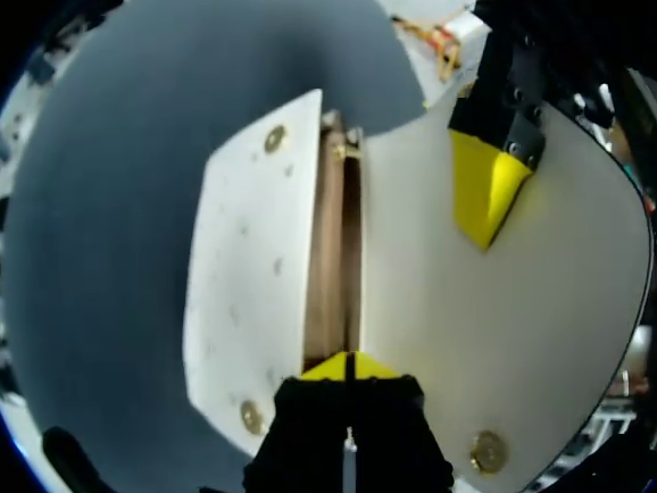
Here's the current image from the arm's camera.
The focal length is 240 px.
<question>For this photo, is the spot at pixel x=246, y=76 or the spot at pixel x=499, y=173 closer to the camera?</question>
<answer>The spot at pixel x=499, y=173</answer>
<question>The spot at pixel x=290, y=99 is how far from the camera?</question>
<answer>26.2 cm</answer>
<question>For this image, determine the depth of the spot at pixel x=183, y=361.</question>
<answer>16.8 cm</answer>
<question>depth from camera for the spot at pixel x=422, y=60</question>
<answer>192.9 cm</answer>
